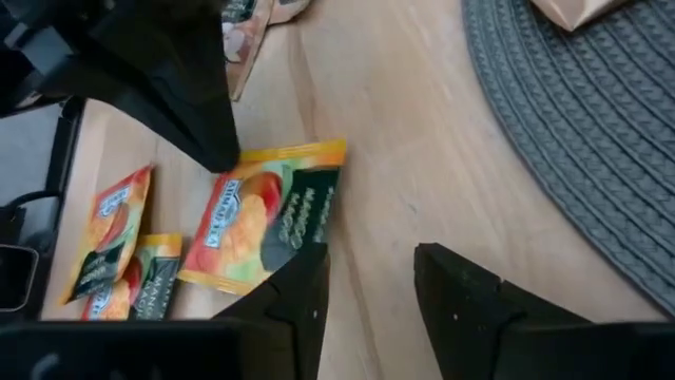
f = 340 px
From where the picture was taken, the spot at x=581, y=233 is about 87mm away.
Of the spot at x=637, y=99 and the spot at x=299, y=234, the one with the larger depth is the spot at x=299, y=234.
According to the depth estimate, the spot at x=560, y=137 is 96mm from the camera.
